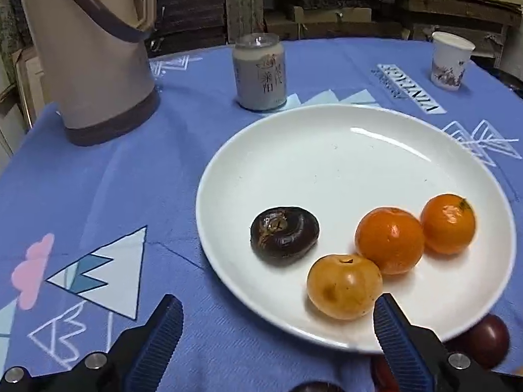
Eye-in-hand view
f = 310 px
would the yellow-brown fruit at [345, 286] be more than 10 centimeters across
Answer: no
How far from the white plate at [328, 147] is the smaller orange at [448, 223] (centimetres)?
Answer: approx. 15.2 centimeters
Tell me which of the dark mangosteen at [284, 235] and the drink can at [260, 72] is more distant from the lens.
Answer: the drink can
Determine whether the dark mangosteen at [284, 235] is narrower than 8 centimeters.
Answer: yes
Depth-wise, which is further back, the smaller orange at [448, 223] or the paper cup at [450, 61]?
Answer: the paper cup
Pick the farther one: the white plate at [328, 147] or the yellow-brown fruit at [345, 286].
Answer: the white plate
